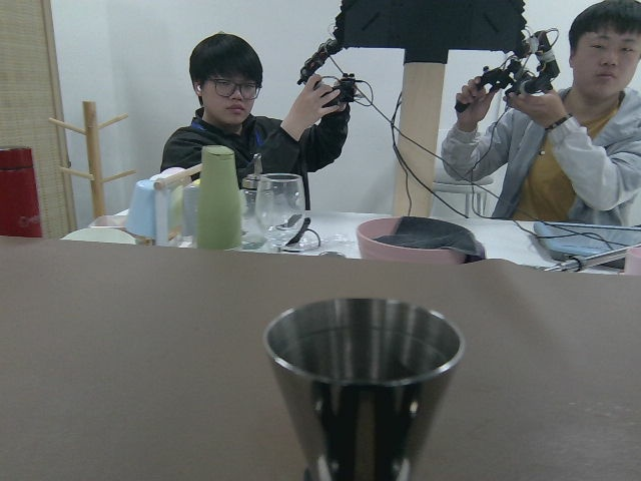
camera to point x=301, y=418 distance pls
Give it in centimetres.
19.3 cm
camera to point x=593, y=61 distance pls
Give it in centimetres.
118.6 cm
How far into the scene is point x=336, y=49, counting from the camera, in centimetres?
117.2 cm
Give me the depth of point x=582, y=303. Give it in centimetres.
51.4 cm
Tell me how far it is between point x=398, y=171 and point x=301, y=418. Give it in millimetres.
1053 mm
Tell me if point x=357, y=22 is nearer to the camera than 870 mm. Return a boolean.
false
